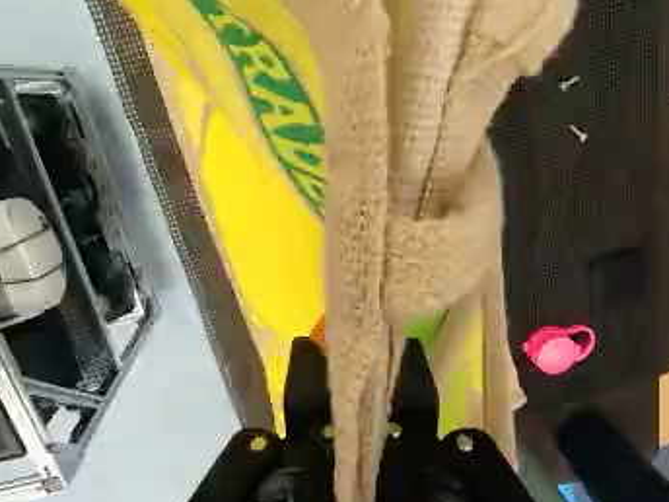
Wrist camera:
How far into the scene is the point at 100,448, counting from the camera?
(a) 85 centimeters (b) 131 centimeters (c) 310 centimeters (d) 201 centimeters
(b)
In this photo, does the point at 6,236 lie less than 100 centimeters from the point the shot was taken from?
(a) Yes (b) No
(a)
How far into the scene is the point at 222,339, counting from the camera?
(a) 49 centimeters (b) 11 centimeters (c) 23 centimeters (d) 105 centimeters
(a)
Of the point at 619,148 and the point at 302,384, which has the smaller depth?
(a) the point at 302,384 (b) the point at 619,148
(a)
Check which of the point at 399,378 and the point at 656,341 is farther from the camera.
(a) the point at 656,341 (b) the point at 399,378
(a)
Distance from the point at 100,448 to the point at 656,341?
(a) 68 centimeters (b) 134 centimeters (c) 522 centimeters (d) 265 centimeters
(b)
